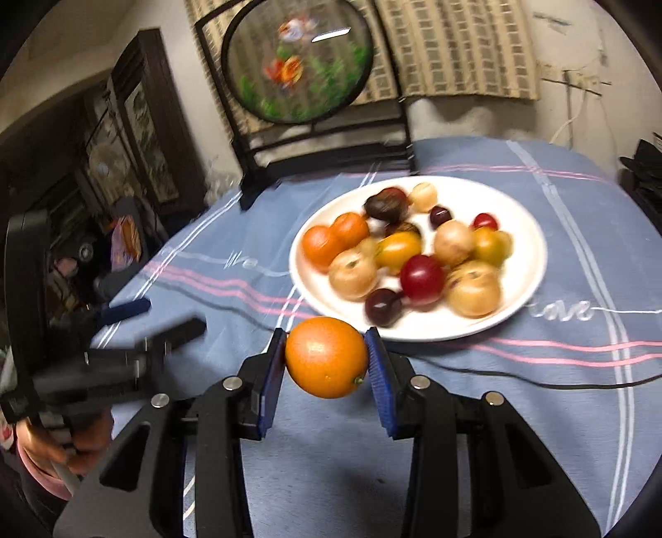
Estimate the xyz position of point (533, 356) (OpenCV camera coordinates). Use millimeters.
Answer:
(148, 62, 131)

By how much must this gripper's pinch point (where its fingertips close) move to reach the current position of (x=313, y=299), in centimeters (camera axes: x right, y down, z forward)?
(-1.2, -1.4, 6.7)

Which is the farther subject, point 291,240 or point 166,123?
point 166,123

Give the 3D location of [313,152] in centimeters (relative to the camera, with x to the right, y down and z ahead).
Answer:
(-2.7, -23.3, 46.7)

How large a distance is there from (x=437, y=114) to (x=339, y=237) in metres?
0.933

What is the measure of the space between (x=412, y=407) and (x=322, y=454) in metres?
0.104

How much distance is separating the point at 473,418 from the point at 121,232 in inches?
86.60

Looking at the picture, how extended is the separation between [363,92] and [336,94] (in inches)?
20.33

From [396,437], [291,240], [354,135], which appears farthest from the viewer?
[354,135]

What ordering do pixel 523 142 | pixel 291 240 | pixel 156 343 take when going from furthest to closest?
pixel 523 142 → pixel 291 240 → pixel 156 343

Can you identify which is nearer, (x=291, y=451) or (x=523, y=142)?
(x=291, y=451)

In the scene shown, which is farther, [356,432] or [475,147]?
[475,147]

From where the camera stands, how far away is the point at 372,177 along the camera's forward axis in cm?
44.5

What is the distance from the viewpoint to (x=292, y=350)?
108mm

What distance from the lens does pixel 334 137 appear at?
3.446ft

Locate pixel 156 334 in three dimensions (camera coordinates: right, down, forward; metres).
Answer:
(-0.098, 0.036, 0.118)

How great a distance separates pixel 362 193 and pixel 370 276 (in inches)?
6.37

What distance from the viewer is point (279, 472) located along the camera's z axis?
129mm

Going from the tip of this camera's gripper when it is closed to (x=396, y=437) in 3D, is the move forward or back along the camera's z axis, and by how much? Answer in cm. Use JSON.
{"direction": "back", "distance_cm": 6.4}

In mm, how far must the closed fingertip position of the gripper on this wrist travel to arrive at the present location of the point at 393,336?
47

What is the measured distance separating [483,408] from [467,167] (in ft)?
1.364

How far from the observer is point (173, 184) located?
1362 mm

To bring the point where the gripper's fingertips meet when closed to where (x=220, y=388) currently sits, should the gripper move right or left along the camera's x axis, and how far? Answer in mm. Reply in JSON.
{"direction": "left", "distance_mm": 37}

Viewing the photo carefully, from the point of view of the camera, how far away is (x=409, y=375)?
0.276 ft

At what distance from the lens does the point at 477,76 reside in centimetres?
54.8

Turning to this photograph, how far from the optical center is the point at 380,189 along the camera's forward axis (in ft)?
1.074

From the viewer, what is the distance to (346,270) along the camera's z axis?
21.2 centimetres
